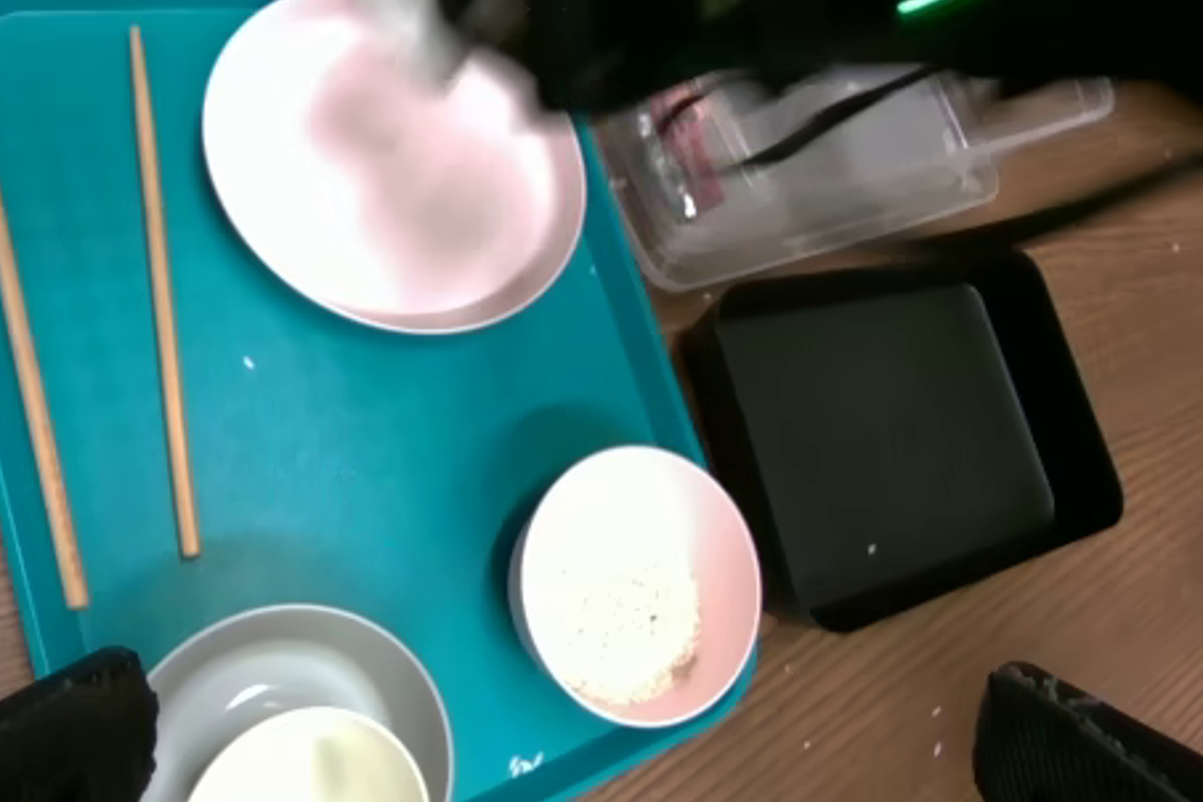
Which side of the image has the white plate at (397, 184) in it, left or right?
left
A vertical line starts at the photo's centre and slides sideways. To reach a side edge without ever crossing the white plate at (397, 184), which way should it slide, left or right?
right
